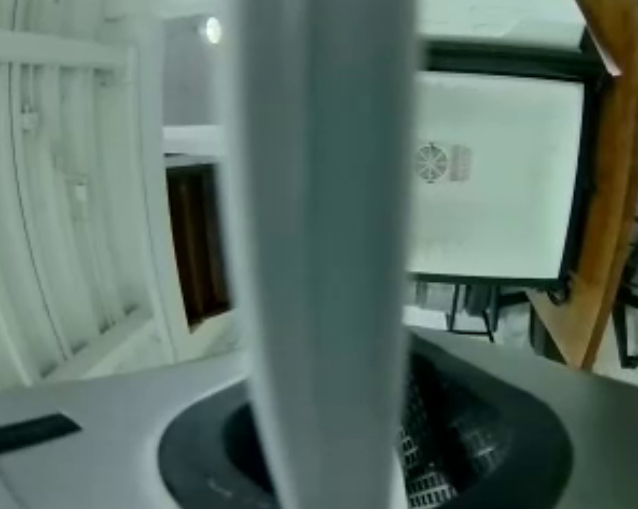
What is the depth separation between the spot at (460, 18) and the spot at (563, 203), the farther of the two?
Answer:
Roughly 8.4 cm.
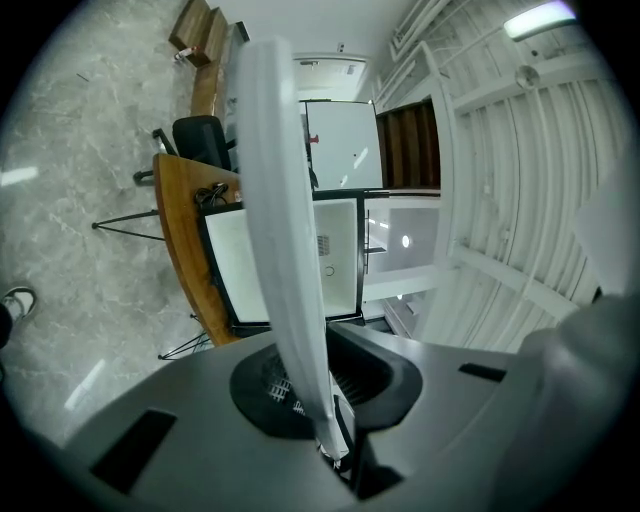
What is the depth separation between the spot at (404, 376) and the spot at (393, 131), the farther of the two?
Answer:
Roughly 161.4 cm.
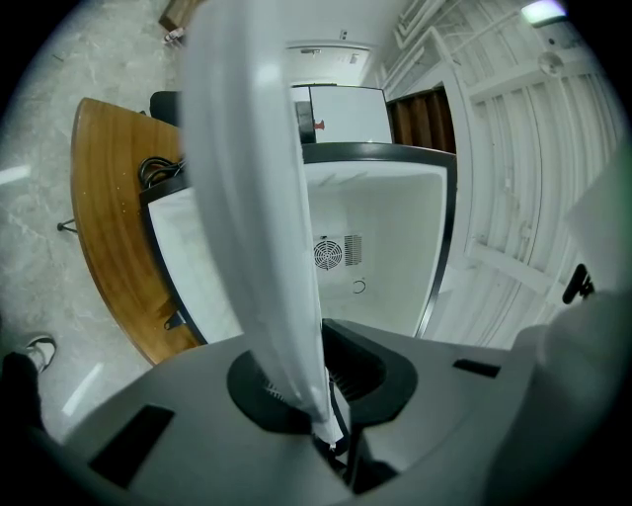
What is the depth separation between the spot at (437, 156) and the spot at (428, 212), the farther of the two?
Answer:
Roughly 4.1 cm.
